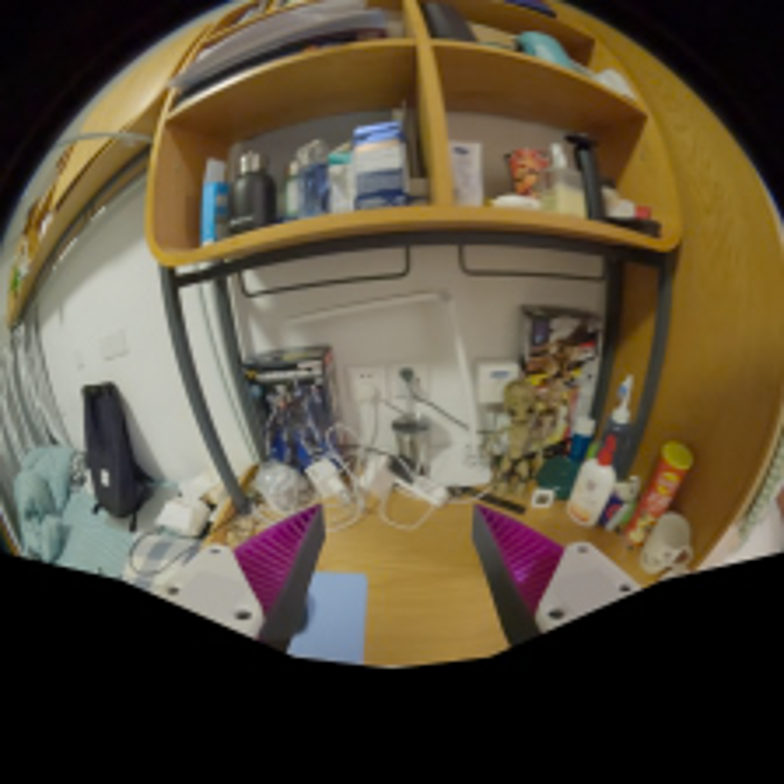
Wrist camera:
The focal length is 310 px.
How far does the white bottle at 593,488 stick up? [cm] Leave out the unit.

18.7

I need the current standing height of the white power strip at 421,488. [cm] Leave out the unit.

4.1

